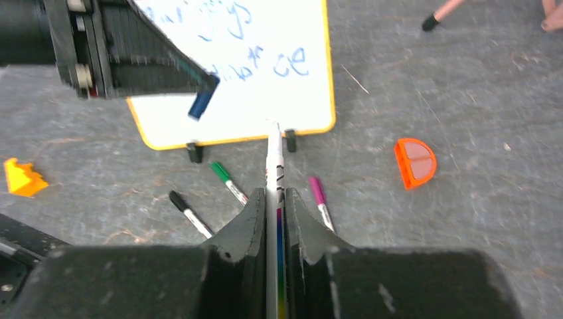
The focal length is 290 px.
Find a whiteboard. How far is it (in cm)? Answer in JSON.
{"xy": [257, 41], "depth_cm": 35.7}
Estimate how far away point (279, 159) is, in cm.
15.9
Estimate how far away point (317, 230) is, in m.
0.09
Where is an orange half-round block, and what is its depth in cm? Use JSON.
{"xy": [415, 156], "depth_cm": 37.0}
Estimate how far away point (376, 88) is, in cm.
44.5
